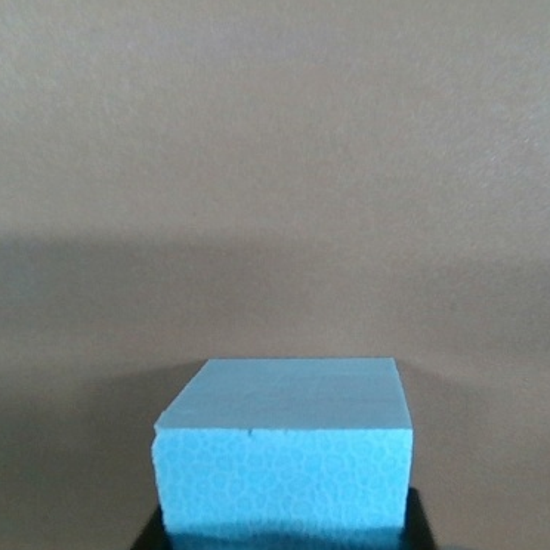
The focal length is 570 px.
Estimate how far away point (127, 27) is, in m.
0.161
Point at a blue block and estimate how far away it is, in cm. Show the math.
Position in the image: (283, 457)
Endpoints: (163, 509), (404, 509)
Apparent span = 404 - 163 = 241 px
Actual span ≈ 5.5 cm
Distance from the camera = focal length × actual span / apparent span = 570 × 5.5 / 241 = 13.0 cm
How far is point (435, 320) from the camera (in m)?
0.175
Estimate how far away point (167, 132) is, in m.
0.166
